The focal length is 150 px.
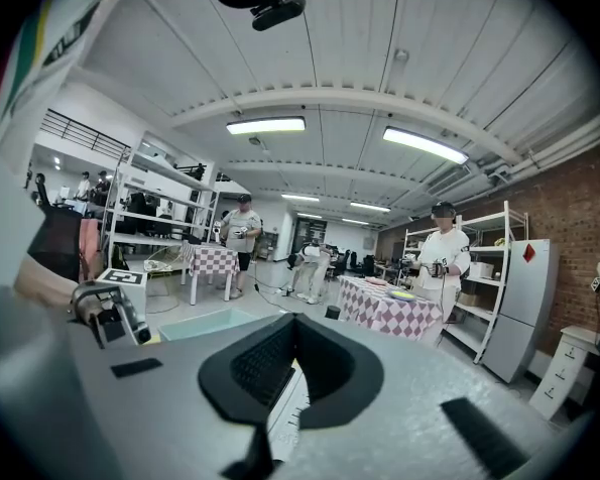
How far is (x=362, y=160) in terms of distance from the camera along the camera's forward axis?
2.821 metres

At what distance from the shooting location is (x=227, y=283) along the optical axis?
2.067 metres

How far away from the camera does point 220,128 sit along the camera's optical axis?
2.316 m

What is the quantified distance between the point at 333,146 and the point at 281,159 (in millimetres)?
1340

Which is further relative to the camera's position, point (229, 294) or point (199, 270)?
point (229, 294)

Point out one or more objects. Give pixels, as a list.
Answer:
- pan [208,322]

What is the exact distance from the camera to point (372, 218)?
548.0 centimetres

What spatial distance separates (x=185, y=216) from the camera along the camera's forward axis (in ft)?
15.643

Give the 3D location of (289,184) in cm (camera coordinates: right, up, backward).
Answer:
(-32.0, 181.6, -476.8)

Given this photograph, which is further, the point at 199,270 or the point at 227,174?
the point at 227,174

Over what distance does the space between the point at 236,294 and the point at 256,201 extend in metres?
4.363

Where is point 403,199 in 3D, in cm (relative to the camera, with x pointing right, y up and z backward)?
(307.7, 120.7, -396.8)

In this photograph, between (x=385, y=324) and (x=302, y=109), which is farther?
(x=302, y=109)

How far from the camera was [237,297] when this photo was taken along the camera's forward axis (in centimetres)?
233.0

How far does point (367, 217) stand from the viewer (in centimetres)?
551.6

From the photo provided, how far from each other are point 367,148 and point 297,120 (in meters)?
1.483

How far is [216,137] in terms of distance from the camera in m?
2.616

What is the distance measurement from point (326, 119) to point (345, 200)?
3379 mm
